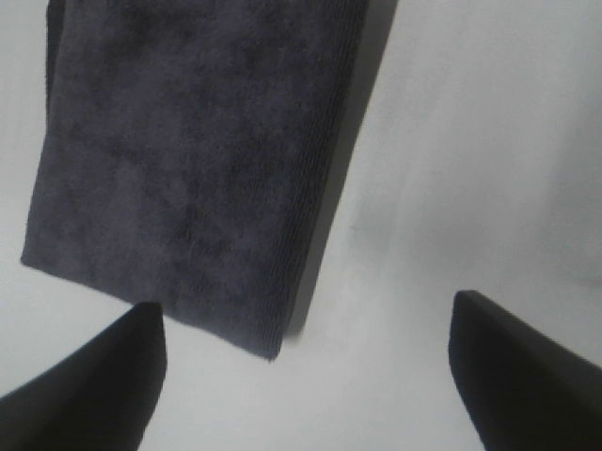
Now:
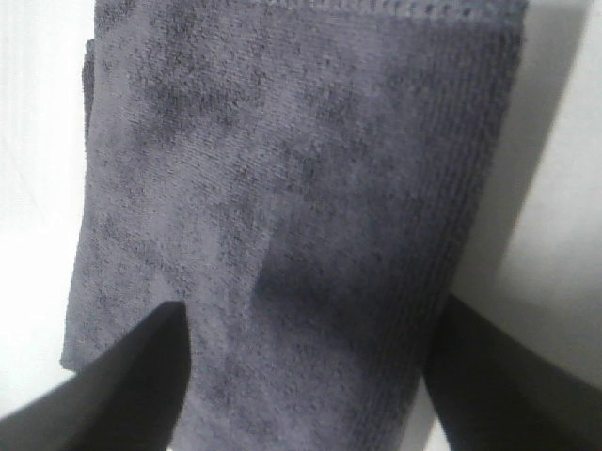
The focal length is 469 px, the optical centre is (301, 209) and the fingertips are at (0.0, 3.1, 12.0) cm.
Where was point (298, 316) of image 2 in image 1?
[244, 159]
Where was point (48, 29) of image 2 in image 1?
out of view
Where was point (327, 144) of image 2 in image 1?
[264, 37]
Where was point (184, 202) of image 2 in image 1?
[150, 97]
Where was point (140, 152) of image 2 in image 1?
[111, 64]
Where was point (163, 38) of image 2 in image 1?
out of view
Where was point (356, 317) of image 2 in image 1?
[287, 144]
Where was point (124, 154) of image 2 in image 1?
[95, 67]
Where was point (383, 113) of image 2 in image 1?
[300, 11]
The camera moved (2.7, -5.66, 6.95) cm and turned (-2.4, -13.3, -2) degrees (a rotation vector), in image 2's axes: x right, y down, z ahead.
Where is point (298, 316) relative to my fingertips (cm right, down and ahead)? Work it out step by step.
In image 1: (244, 159)
Lens distortion: small
Corrected for the turn = (244, 159) rotated by (2.4, 13.3, 2) degrees = (355, 139)
Parallax in y = 139 − 316 = -177 px
Pixels from centre = 139 − 209 = -70 px
Depth = (focal length × move down − pixels from centre × move ahead) / parallax = (469 × (-5.66) − (-70) × 6.95) / (-177) = (-2654.54 − (-486.5)) / (-177) = -2168.04 / (-177) = 12.2 cm
Right of the camera = (x − centre x) × depth / focal length = (298 − 301) × 12.2 / 469 = -0.1 cm
Down from the camera = (y − centre y) × depth / focal length = (316 − 209) × 12.2 / 469 = 2.8 cm
From the fingertips = (right, down, depth) − fingertips = (-0.1, 2.8, 12.2) − (0.0, 3.1, 12.0) = (-0.1, -0.3, 0.2) cm
Between the fingers? yes
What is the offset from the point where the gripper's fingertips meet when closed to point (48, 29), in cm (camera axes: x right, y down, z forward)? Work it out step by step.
In image 1: out of view, so can't triangulate
Depth ≈ 23.2 cm
Right of the camera ≈ -12.3 cm
Down from the camera ≈ -8.8 cm
From the fingertips = (right, down, depth) − fingertips = (-12.3, -8.8, 23.2) − (0.0, 3.1, 12.0) = (-12.3, -11.9, 11.2) cm
Between the fingers? no
